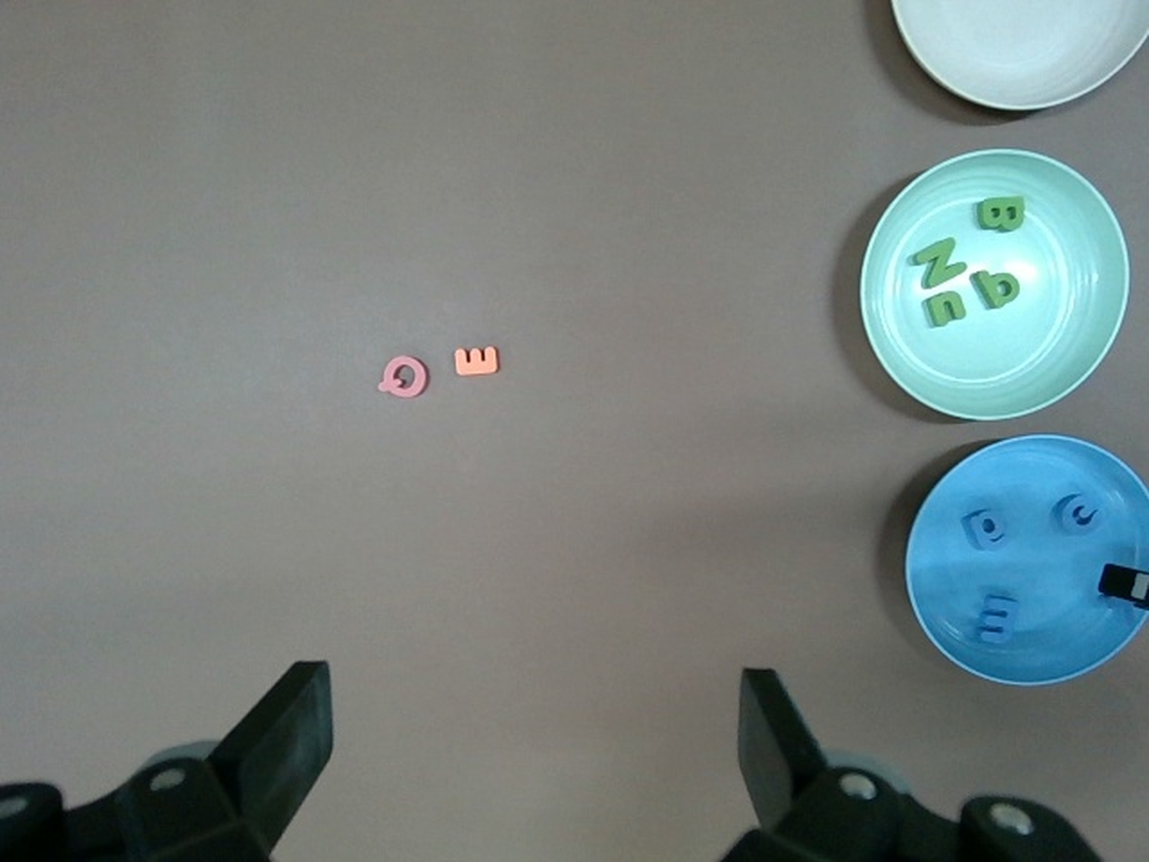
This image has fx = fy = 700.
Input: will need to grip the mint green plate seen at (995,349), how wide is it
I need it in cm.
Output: Approx. 19.8 centimeters
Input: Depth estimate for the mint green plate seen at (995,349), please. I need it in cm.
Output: Approx. 53.8 centimeters
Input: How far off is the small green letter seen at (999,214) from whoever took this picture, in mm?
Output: Approx. 524 millimeters
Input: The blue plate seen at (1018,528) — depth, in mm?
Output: Approx. 549 millimeters
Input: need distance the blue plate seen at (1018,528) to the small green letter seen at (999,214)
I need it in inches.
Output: Approx. 9.7 inches
